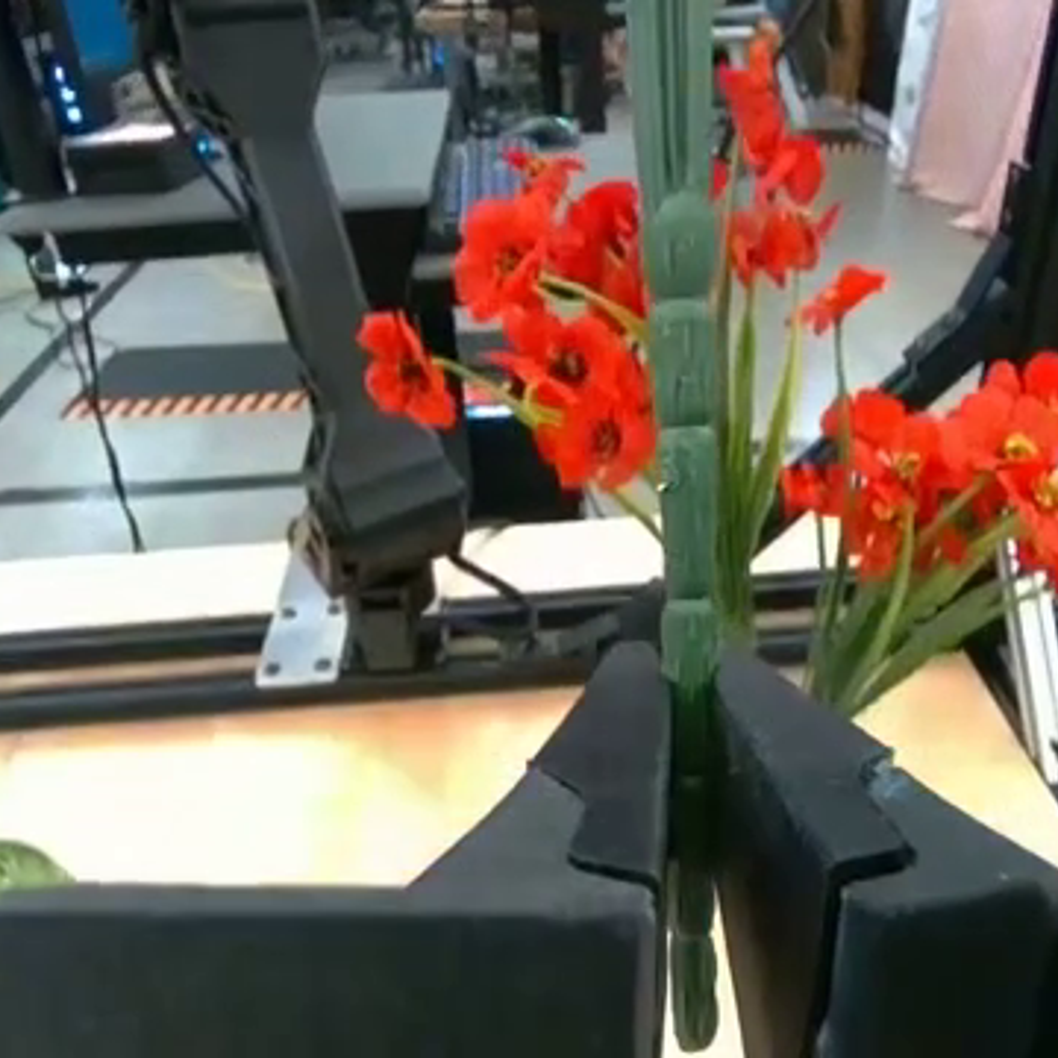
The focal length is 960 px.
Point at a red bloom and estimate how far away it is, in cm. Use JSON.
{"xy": [404, 380], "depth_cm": 28.4}
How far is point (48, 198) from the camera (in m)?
1.048
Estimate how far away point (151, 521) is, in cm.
233.3
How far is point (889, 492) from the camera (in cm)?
27.4
